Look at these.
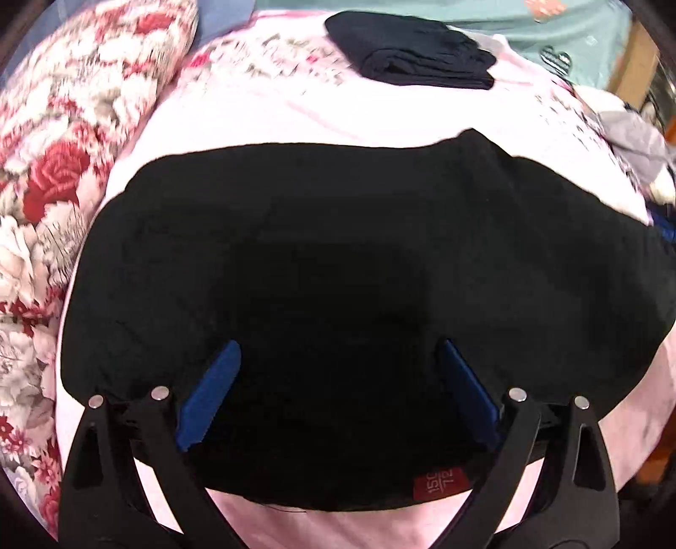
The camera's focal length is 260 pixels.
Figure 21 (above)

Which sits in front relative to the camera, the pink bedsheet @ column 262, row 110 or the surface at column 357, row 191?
surface at column 357, row 191

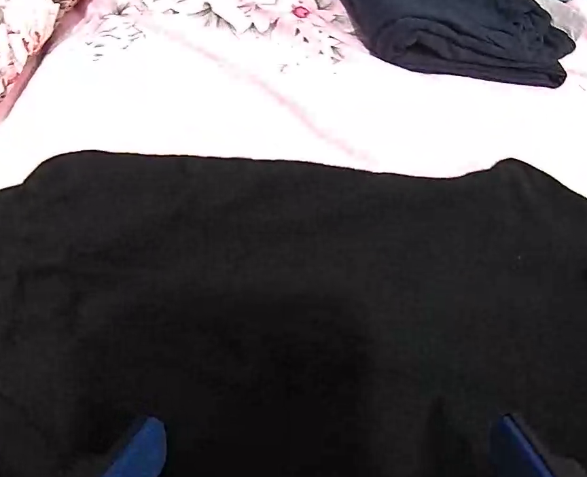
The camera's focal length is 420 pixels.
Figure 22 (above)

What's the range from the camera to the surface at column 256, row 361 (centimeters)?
14.2

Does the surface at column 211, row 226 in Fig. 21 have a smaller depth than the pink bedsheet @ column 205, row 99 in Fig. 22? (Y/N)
Y

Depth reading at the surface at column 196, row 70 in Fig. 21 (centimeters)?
24.9

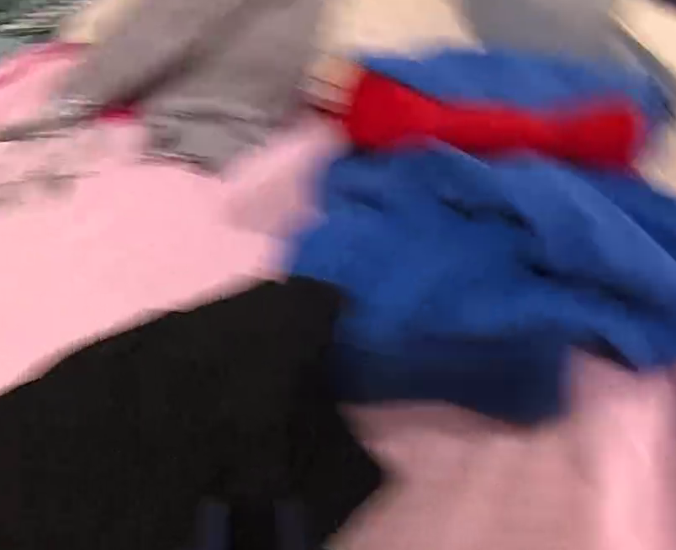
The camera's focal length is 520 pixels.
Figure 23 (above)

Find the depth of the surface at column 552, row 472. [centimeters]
15.1

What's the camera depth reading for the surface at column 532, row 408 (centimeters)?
16.5

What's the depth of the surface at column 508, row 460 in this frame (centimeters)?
15.9

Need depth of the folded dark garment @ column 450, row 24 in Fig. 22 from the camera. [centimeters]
28.2

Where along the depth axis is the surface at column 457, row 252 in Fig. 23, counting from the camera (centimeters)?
16.3

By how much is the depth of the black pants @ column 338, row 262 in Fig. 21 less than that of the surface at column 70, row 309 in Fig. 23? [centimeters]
11.6

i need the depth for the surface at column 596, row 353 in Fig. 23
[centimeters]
18.3

